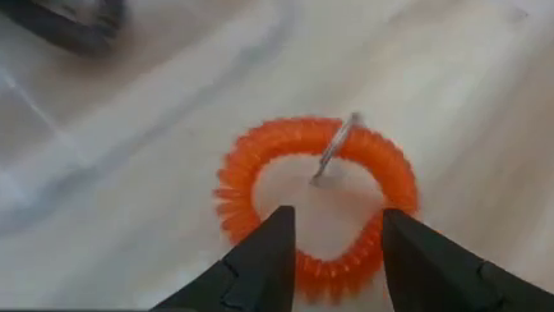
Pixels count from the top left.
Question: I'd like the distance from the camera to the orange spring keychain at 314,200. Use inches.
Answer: 4.6 in.

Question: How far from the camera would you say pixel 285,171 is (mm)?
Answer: 120 mm.

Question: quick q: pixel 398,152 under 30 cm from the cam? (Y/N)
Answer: Y.

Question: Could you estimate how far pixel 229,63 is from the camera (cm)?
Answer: 14.0 cm.

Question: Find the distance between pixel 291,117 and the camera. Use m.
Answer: 0.130 m.

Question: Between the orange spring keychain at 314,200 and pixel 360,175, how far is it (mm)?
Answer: 16 mm.

